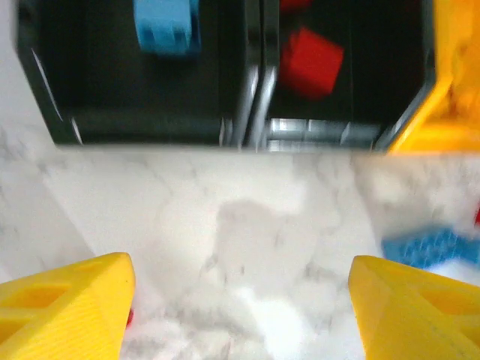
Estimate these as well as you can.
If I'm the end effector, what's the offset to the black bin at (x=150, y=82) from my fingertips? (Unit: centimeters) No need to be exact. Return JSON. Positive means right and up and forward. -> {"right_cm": -7, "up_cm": 3, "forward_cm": 16}
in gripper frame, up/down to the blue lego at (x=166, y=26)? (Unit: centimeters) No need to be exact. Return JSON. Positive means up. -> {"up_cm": 7}
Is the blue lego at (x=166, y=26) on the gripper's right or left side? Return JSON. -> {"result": "left"}
